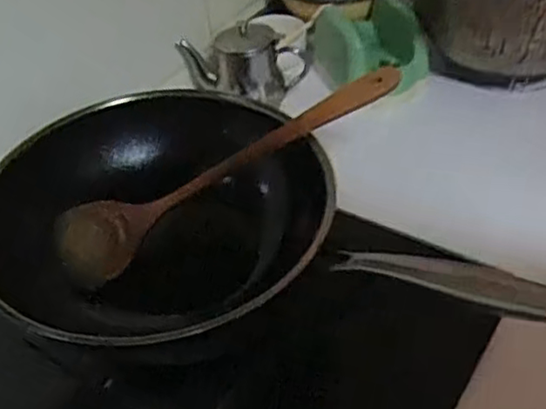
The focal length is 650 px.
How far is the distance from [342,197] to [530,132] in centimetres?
34.1

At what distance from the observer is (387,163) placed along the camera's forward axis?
3.423 feet

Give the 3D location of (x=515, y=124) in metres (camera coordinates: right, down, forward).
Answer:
(0.404, -0.134, 1.089)

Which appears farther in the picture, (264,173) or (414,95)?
(414,95)

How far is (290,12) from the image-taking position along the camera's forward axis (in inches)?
40.29

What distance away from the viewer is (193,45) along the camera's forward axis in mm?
938

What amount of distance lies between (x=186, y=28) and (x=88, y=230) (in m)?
0.410

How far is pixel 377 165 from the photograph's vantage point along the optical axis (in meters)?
1.048

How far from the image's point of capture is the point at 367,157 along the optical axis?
102.3 cm

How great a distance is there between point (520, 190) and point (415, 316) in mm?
680

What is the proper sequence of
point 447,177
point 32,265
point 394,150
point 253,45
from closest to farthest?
point 32,265 < point 253,45 < point 394,150 < point 447,177

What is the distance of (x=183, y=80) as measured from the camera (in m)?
0.963

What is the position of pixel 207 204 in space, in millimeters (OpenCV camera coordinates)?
(-62, 0, 614)

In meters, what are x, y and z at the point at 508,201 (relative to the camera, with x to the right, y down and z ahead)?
(0.460, -0.006, 1.276)

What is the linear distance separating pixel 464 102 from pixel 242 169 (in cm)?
47.5

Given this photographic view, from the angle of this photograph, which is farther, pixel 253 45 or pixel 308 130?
pixel 253 45

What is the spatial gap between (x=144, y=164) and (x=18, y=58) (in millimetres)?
448

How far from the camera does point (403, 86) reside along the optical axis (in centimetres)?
92.1

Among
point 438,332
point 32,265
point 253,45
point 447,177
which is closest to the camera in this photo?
point 32,265

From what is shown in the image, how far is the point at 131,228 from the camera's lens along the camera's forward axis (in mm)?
623

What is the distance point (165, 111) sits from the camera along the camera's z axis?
0.682m

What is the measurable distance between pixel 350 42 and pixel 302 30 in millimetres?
75

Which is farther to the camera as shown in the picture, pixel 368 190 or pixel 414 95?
pixel 368 190
